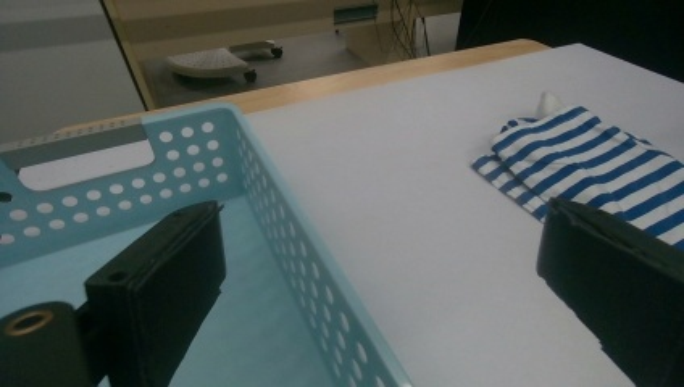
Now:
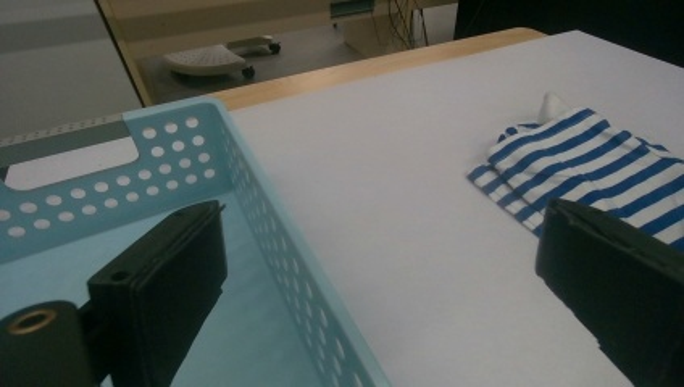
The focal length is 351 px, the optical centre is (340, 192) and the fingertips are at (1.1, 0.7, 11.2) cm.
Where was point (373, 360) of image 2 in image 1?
[397, 363]
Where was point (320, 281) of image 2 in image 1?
[341, 285]
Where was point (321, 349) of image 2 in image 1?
[339, 353]
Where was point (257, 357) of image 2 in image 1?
[270, 360]
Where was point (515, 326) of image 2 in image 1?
[520, 323]
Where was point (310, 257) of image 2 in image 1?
[330, 260]
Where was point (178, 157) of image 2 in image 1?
[192, 161]
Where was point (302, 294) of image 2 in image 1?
[321, 298]
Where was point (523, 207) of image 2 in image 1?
[523, 192]
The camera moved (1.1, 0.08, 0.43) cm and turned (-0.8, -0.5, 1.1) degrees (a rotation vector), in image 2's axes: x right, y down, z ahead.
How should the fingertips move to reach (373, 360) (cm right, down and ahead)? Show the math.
Match in image 1: (397, 363)
Lens distortion: small
With the camera's turn undone = (397, 363) rotated by (0.8, 0.5, -1.1) degrees = (403, 356)
Shift in x = 403 - 373 = 30 px
Pixels from centre = 403 - 340 = 63 px
Depth = (focal length * move right - pixels from centre * move ahead) / shift = (351 * 1.1 - 63 * 0.43) / 30 = (386.1 - 27.09) / 30 = 359.01 / 30 = 12.0 cm
Right of the camera = (x - centre x) * depth / focal length = (373 - 340) * 12.0 / 351 = 1.1 cm
Down from the camera = (y - centre y) * depth / focal length = (360 - 192) * 12.0 / 351 = 5.7 cm
From the fingertips = (right, down, depth) - fingertips = (1.1, 5.7, 12.0) - (1.1, 0.7, 11.2) = (0.0, 5.0, 0.8) cm
Would the fingertips close on that exact spot? no
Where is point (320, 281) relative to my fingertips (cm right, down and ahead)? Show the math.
Match in image 1: (341, 285)
Lens distortion: small
With the camera's turn undone = (341, 285) rotated by (0.8, 0.5, -1.1) degrees = (346, 280)
Shift in x = 346 - 320 = 26 px
Pixels from centre = 346 - 340 = 6 px
Depth = (focal length * move right - pixels from centre * move ahead) / shift = (351 * 1.1 - 6 * 0.43) / 26 = (386.1 - 2.58) / 26 = 383.52 / 26 = 14.8 cm
Right of the camera = (x - centre x) * depth / focal length = (320 - 340) * 14.8 / 351 = -0.8 cm
Down from the camera = (y - centre y) * depth / focal length = (281 - 192) * 14.8 / 351 = 3.8 cm
From the fingertips = (right, down, depth) - fingertips = (-0.8, 3.8, 14.8) - (1.1, 0.7, 11.2) = (-1.9, 3.1, 3.6) cm
Would the fingertips close on that exact spot? no
